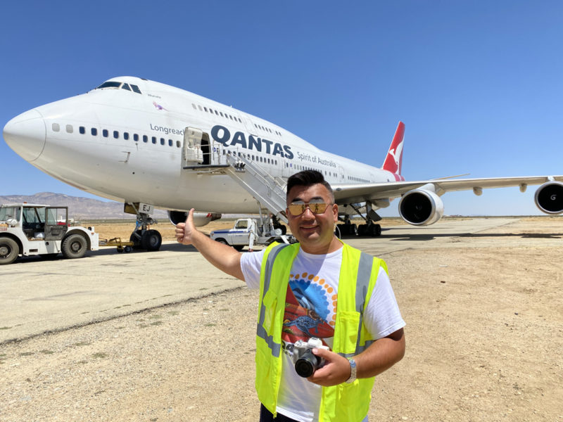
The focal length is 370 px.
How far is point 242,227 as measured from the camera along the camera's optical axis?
532 inches

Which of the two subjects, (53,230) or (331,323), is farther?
(53,230)

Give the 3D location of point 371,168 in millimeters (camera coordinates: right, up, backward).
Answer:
(6341, 3009, -26094)

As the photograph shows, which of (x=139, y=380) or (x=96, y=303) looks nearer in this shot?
(x=139, y=380)

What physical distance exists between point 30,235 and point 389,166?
26.6 metres

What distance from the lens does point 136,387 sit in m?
2.73

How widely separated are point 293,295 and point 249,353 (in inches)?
88.7

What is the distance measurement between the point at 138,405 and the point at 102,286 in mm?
4513

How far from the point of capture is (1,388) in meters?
2.72

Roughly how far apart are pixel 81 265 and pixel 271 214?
22.4 feet

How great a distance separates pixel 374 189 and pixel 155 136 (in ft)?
34.3

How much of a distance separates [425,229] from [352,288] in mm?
31193

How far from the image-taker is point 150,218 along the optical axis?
1270 centimetres

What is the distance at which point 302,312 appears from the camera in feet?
4.56

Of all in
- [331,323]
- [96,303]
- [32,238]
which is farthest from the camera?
[32,238]

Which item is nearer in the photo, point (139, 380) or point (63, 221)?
point (139, 380)

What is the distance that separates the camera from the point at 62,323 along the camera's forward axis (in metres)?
4.25

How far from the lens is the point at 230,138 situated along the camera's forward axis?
1308 cm

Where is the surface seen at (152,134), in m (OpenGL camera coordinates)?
(-3.83, 2.27, -10.96)

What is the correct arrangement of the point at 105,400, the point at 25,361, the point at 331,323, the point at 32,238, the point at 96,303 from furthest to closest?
the point at 32,238, the point at 96,303, the point at 25,361, the point at 105,400, the point at 331,323

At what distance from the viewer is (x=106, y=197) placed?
37.4 ft

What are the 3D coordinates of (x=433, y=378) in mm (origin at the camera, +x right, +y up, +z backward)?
(1199, -1322, -2920)

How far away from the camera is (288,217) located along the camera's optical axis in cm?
152
